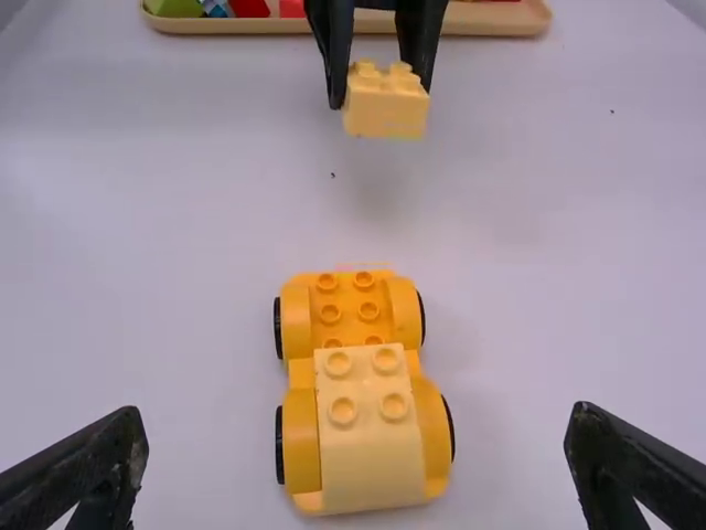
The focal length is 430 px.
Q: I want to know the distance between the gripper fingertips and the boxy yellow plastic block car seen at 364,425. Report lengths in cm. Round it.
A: 4 centimeters.
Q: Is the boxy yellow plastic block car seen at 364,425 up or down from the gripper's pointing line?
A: Down.
